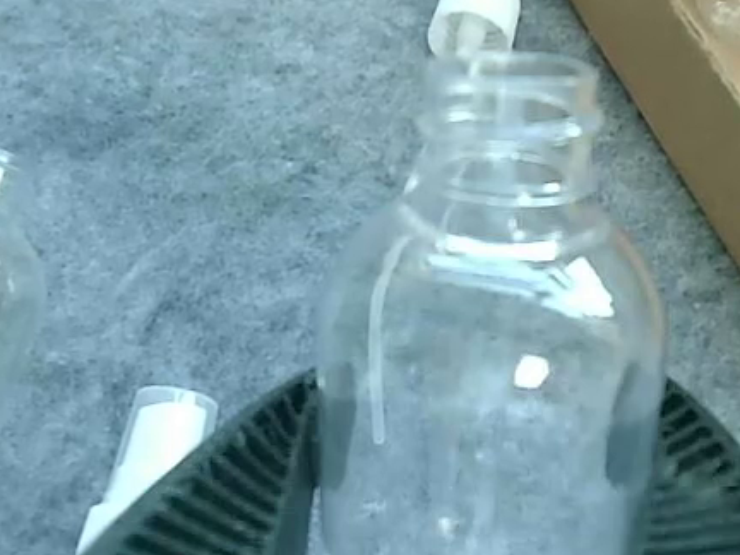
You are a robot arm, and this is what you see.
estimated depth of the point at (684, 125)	18.2 cm
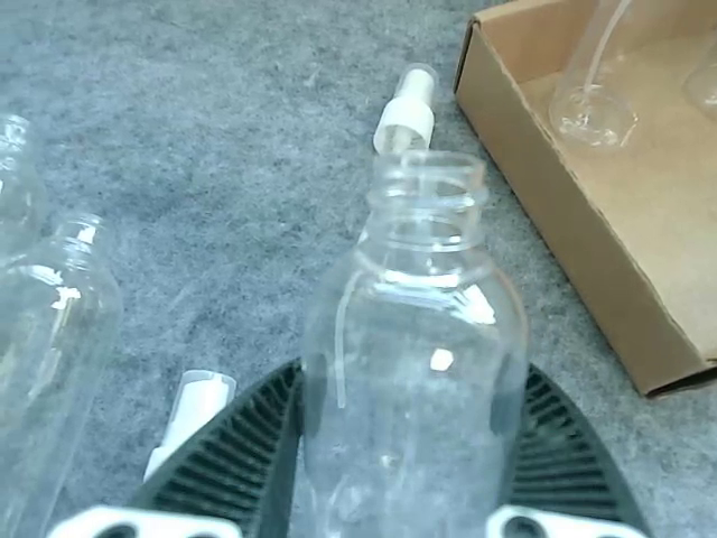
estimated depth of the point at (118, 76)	23.4 cm
